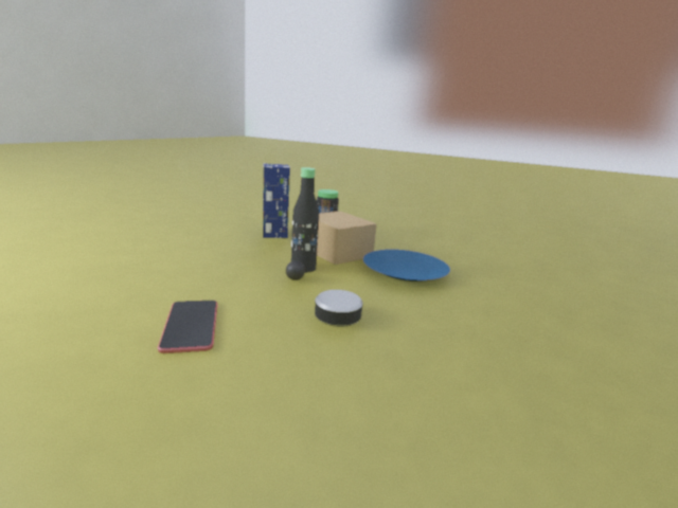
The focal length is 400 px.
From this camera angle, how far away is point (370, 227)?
1.01 metres

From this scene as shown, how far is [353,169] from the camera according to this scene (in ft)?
9.27

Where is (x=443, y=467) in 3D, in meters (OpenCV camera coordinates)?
(0.110, 0.225, 0.420)

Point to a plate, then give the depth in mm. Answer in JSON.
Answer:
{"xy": [406, 265], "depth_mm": 998}

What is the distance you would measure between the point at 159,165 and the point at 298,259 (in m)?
1.79

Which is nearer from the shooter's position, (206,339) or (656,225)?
(206,339)

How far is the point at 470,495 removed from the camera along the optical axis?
390 mm

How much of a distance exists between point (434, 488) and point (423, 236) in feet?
3.11

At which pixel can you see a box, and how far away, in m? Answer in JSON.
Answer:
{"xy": [275, 200], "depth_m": 1.107}

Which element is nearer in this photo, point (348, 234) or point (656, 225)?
point (348, 234)

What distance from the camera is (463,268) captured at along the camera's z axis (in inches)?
40.11

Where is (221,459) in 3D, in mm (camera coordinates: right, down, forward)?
(-120, 211, 408)

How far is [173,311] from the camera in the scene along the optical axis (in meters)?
0.68

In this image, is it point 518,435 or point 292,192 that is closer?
point 518,435

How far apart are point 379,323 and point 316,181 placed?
62.54 inches

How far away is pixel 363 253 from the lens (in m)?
1.02

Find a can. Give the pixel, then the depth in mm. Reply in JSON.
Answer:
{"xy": [338, 308], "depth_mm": 674}

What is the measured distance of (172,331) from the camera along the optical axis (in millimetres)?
616

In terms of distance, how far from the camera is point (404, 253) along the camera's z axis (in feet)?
3.43

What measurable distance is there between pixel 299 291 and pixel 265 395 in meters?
0.32
